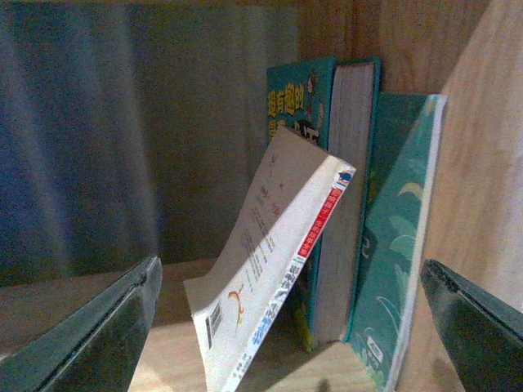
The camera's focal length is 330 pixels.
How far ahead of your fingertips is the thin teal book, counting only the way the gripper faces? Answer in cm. ~10.1 cm
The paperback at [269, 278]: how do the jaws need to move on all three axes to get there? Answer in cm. 0.3 cm to the left, then 9.1 cm down, then 9.2 cm forward
